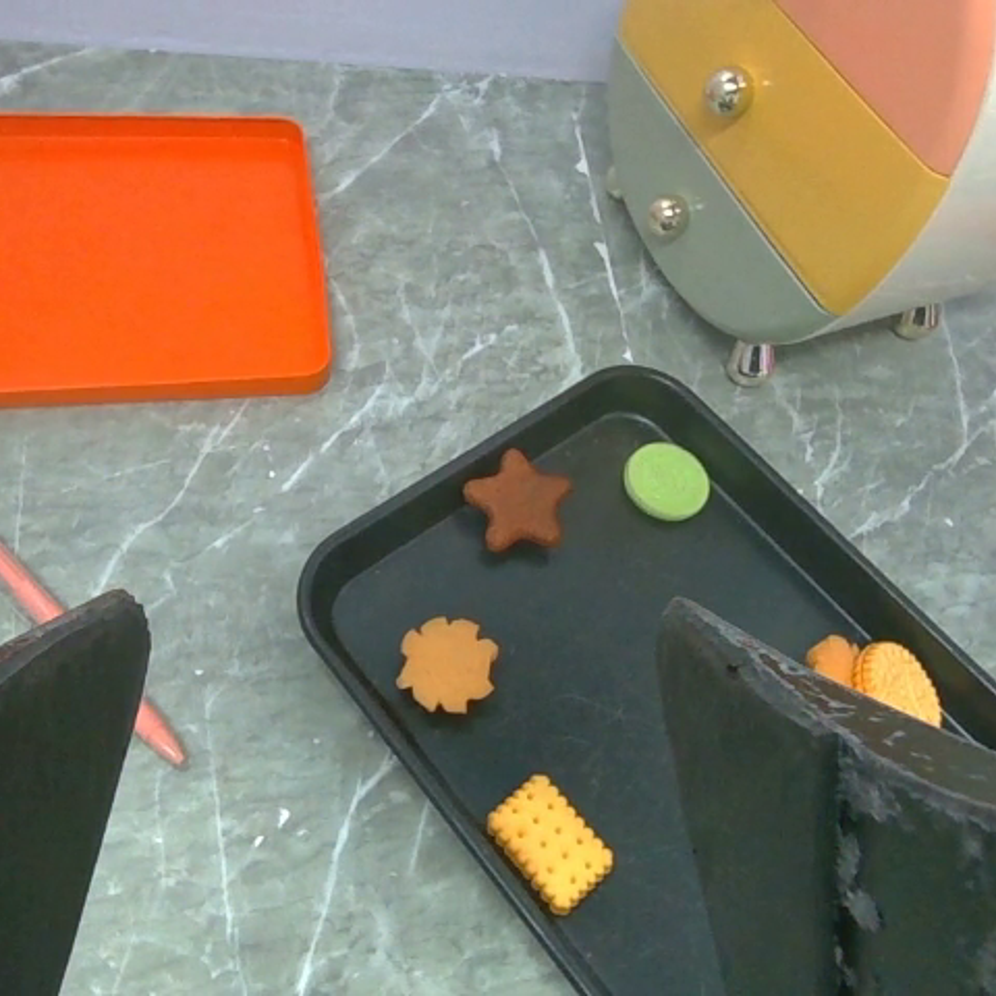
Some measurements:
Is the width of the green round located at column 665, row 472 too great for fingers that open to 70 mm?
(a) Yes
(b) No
b
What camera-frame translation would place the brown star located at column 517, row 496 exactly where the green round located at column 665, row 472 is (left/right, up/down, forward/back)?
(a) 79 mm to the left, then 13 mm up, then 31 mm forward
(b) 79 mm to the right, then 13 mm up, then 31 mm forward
b
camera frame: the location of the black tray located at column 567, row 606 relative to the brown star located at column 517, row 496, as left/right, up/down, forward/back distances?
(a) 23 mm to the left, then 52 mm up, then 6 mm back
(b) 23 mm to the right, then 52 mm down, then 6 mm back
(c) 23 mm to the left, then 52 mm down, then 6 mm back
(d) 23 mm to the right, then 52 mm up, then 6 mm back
b
